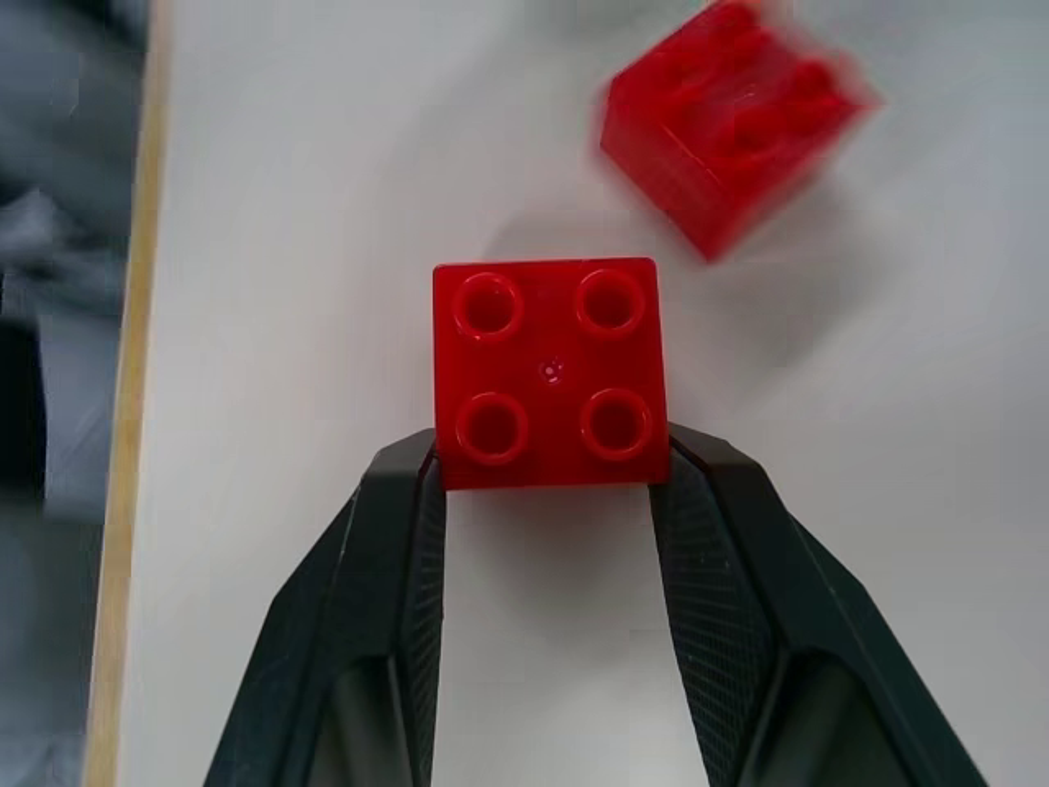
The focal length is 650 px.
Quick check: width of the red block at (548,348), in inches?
Roughly 1.2in.
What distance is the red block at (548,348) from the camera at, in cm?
About 8.7cm from the camera.
